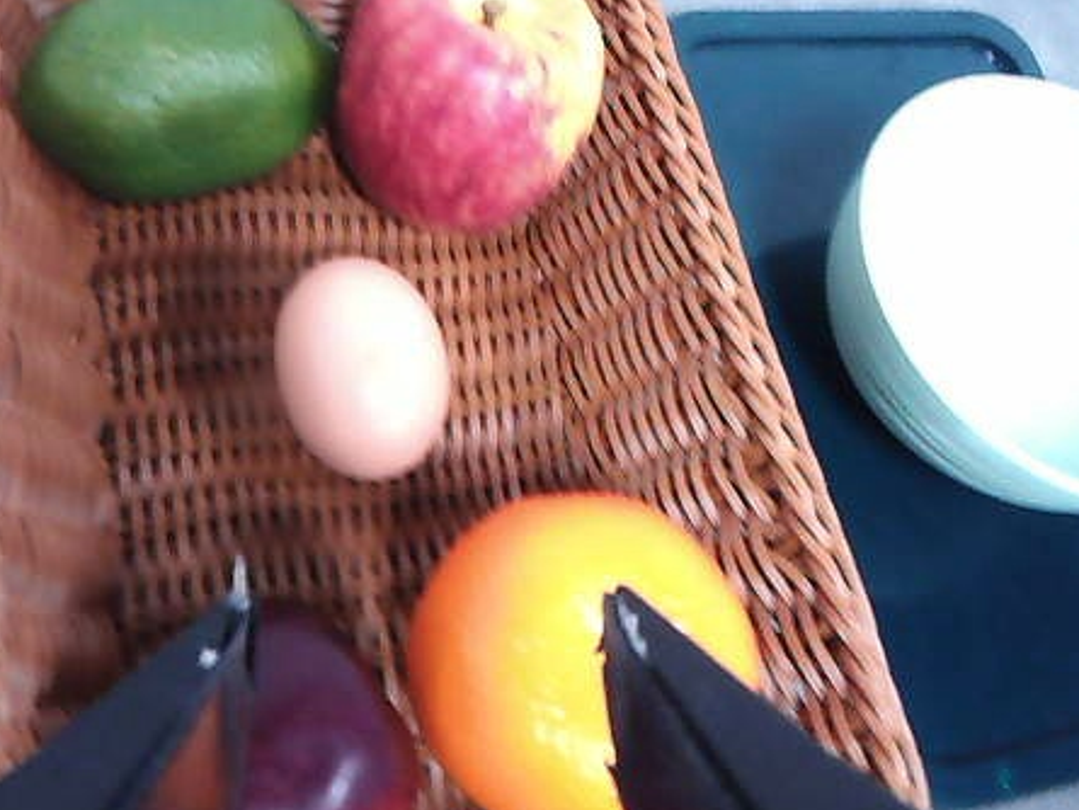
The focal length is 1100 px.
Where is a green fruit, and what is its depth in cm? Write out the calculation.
Location: (175, 83)
Endpoints: (22, 116), (334, 54)
Apparent size = √((334 − 22)² + (116 − 54)²) = 318 px
True size ≈ 8.1 cm
Depth = focal length × true size ÷ apparent size = 1100 × 8.1 ÷ 318 = 28.0 cm
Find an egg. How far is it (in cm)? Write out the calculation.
Location: (364, 384)
Endpoints: (362, 258), (362, 478)
Apparent size = 478 − 258 = 220 px
True size ≈ 5.6 cm
Depth = focal length × true size ÷ apparent size = 1100 × 5.6 ÷ 220 = 28.0 cm
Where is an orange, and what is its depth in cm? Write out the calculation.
Location: (510, 614)
Endpoints: (468, 793), (673, 523)
Apparent size = √((673 − 468)² + (793 − 523)²) = 339 px
True size ≈ 7.4 cm
Depth = focal length × true size ÷ apparent size = 1100 × 7.4 ÷ 339 = 24.0 cm
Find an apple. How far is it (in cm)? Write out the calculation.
Location: (471, 71)
Endpoints: (345, 56), (592, 118)
Apparent size = √((592 − 345)² + (118 − 56)²) = 255 px
True size ≈ 6.7 cm
Depth = focal length × true size ÷ apparent size = 1100 × 6.7 ÷ 255 = 28.9 cm
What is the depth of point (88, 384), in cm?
28.0
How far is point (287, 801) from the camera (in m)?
0.20
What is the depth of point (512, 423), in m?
0.31
